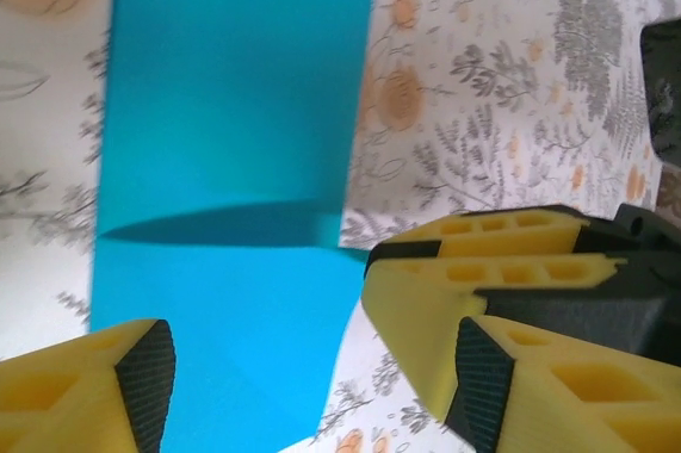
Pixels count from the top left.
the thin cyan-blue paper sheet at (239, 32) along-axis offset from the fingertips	8.1 cm
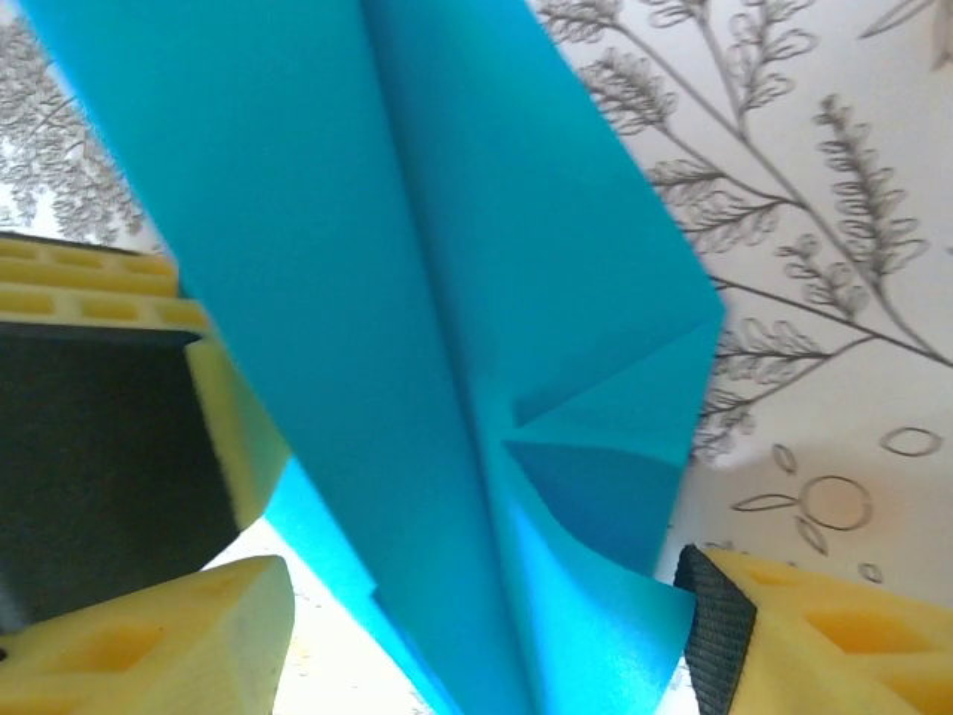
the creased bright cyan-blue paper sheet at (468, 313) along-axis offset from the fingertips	2.9 cm
